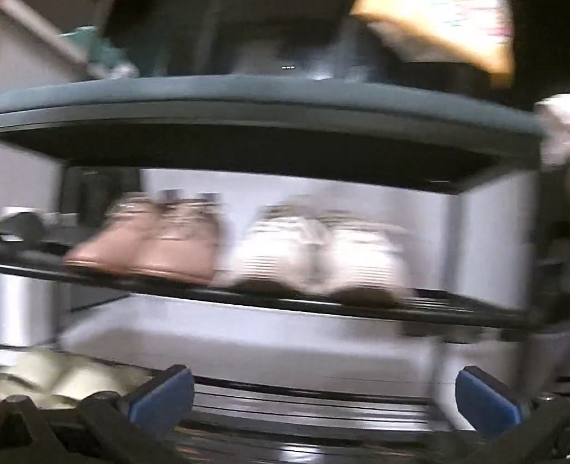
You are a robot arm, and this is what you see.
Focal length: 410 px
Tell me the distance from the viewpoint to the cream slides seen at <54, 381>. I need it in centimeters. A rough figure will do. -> I'd estimate 54 cm.
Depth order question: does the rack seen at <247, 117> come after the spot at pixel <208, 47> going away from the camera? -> no
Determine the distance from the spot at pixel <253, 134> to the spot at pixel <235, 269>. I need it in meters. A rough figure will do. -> Close to 0.16 m.
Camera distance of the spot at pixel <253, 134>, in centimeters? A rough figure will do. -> 46 cm or so.
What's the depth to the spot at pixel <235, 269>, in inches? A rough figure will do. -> 16 in, roughly.
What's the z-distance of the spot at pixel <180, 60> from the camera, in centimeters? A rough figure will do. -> It's about 202 cm away.
